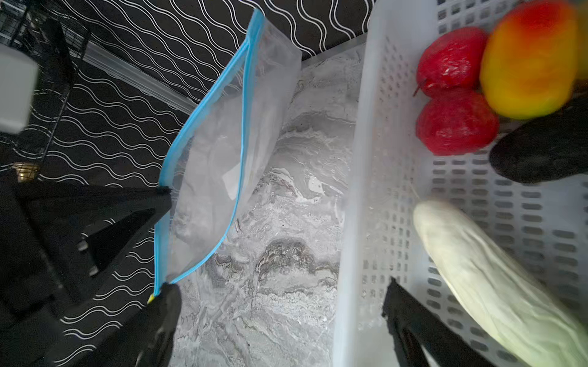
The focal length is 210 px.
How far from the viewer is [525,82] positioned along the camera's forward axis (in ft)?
0.48

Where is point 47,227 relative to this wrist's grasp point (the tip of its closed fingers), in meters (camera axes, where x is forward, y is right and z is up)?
(0.008, -0.117, 0.027)

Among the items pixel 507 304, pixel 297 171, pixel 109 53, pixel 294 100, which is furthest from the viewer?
pixel 109 53

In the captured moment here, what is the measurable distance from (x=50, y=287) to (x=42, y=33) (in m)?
0.51

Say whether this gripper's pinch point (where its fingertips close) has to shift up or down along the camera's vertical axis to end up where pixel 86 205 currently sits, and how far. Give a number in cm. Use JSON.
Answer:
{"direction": "up", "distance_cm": 3.5}

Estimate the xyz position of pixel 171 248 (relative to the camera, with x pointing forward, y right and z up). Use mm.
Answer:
(193, -105, -63)

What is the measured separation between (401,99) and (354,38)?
0.22 m

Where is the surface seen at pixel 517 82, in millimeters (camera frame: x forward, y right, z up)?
(151, 171, 65)

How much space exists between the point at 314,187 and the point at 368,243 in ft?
0.53

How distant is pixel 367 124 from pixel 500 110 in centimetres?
10.3

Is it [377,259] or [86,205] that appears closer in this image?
[86,205]

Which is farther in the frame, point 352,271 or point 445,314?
point 445,314

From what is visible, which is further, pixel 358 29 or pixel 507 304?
pixel 358 29

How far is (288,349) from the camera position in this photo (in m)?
0.28

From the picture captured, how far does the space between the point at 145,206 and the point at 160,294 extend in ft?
0.31

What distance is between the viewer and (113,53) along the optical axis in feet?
1.75

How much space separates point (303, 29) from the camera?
0.38 meters

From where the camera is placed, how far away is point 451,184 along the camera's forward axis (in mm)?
210

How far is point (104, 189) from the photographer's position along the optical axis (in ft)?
0.46

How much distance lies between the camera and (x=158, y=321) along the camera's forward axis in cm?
7.5

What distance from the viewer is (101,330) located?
0.53 meters

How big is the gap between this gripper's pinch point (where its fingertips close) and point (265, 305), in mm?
268

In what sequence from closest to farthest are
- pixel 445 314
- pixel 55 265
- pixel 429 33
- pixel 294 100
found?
1. pixel 55 265
2. pixel 445 314
3. pixel 429 33
4. pixel 294 100

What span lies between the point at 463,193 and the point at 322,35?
13.19 inches

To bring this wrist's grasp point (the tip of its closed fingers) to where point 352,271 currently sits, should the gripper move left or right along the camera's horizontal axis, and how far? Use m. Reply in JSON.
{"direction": "right", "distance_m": 0.053}

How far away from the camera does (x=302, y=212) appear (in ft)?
1.06

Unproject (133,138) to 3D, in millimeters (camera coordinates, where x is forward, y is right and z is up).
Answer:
(592, -431, 105)
